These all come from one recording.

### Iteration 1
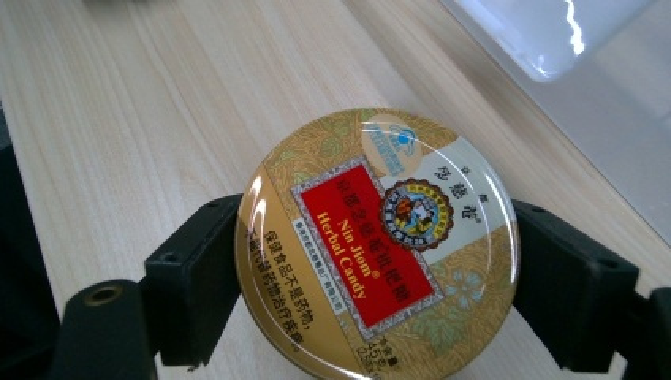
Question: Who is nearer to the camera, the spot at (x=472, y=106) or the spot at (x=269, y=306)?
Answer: spot at (x=269, y=306)

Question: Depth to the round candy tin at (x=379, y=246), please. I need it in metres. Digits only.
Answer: 0.07

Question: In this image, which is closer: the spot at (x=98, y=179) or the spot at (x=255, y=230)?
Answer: spot at (x=255, y=230)

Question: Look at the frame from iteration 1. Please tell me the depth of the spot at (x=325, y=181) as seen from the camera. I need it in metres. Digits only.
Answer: 0.08


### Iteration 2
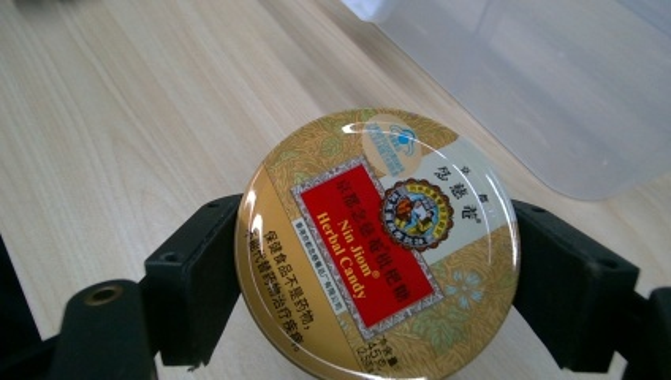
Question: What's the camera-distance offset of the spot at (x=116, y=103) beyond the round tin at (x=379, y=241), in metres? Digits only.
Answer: 0.13


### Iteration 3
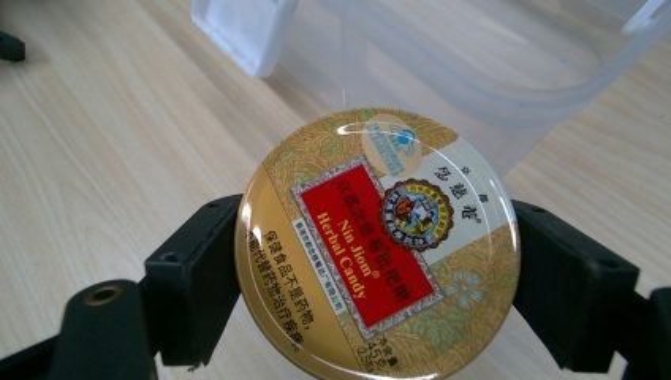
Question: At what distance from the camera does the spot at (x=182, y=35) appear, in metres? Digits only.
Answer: 0.27


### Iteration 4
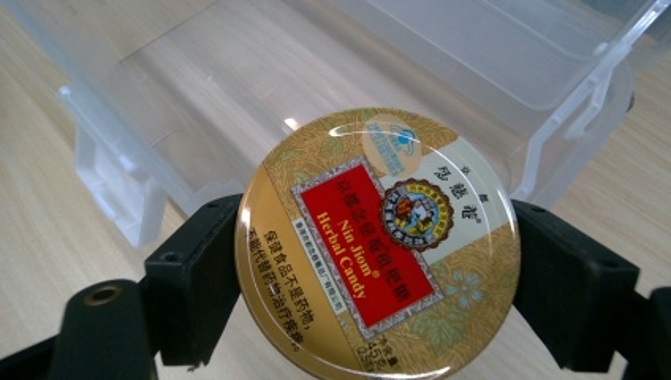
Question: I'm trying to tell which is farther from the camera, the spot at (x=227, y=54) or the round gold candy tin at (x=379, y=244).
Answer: spot at (x=227, y=54)

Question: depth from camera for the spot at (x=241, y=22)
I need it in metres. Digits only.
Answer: 0.31

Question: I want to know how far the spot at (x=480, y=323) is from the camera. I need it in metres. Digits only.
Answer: 0.07

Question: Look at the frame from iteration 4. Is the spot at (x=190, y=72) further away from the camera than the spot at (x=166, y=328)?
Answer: Yes

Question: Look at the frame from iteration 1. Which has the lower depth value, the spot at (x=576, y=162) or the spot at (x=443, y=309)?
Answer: spot at (x=443, y=309)

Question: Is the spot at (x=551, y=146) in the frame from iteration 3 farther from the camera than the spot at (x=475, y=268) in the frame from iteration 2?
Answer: Yes

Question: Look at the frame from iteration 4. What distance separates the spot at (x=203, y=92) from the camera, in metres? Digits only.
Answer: 0.28

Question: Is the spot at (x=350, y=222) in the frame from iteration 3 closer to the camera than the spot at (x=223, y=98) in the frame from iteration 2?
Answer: Yes

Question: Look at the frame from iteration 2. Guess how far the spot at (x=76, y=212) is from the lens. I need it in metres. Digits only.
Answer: 0.18

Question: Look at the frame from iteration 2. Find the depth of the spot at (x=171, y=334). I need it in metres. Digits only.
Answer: 0.06

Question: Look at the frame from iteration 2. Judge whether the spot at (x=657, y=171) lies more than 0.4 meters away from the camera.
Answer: No

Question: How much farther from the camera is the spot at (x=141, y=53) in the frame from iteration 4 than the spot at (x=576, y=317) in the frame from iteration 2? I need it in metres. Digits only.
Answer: 0.24

